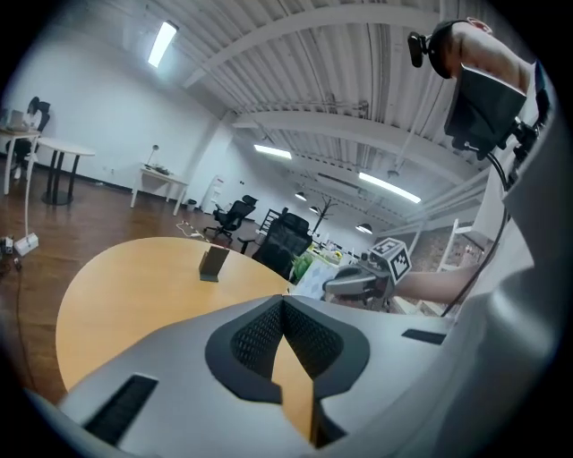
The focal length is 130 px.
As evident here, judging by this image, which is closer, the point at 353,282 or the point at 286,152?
the point at 353,282

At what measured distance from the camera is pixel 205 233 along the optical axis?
256.3 centimetres

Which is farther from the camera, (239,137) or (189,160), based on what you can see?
(239,137)

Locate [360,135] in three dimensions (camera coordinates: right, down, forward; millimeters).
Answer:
(1149, -1333, 1633)

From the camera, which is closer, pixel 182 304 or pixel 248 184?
pixel 182 304

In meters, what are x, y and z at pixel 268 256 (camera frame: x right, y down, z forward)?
(-0.168, 0.353, 1.478)

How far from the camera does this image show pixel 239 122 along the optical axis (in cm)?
297.0

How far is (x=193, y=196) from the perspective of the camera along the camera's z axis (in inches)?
132.35

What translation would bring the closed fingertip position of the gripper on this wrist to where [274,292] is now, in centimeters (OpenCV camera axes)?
(-5.4, 30.9, 55.8)

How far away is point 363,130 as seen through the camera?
1.609 meters

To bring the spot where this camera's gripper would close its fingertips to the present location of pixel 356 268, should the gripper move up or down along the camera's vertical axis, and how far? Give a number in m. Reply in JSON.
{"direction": "down", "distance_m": 0.047}

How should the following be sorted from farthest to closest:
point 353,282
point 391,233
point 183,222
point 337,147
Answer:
1. point 391,233
2. point 337,147
3. point 183,222
4. point 353,282

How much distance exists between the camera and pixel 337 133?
6.176 ft

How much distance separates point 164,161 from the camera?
2431mm

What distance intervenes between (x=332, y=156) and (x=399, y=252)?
383.2 cm

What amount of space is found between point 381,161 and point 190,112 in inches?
179.08

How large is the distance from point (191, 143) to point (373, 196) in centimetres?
545.4

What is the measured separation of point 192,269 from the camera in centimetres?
51.9

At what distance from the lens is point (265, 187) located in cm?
579.7

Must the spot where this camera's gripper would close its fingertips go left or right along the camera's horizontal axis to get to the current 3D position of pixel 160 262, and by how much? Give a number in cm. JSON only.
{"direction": "left", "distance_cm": 51.6}

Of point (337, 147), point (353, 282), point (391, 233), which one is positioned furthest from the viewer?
point (391, 233)

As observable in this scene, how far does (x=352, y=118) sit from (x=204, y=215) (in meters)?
4.142

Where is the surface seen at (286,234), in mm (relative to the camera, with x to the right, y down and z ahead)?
(42, 113, 1504)

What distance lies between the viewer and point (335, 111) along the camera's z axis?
5.908 feet

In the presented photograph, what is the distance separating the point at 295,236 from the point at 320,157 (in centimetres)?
322.9

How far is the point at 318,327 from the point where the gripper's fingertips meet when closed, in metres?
0.041

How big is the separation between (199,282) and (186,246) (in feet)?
0.926
